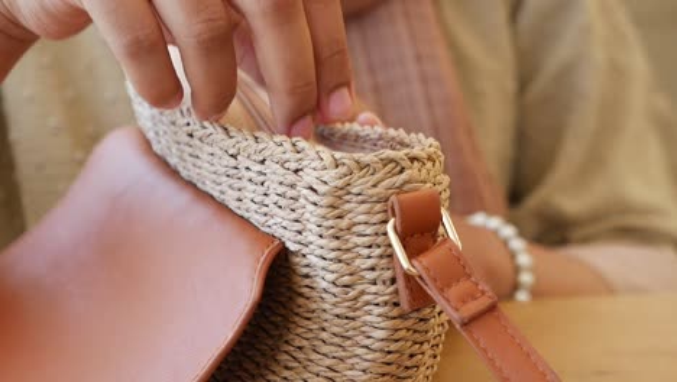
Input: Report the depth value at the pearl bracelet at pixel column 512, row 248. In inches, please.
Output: 28.0 inches.
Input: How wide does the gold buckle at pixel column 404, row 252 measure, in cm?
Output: 2.2 centimetres.
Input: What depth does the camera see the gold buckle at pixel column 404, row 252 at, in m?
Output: 0.438 metres.
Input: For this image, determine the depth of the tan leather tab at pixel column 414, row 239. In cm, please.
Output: 44.2 centimetres.
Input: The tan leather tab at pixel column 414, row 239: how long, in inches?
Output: 1.6 inches.
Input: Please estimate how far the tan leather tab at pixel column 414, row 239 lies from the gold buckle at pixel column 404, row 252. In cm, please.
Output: 0.7 centimetres.
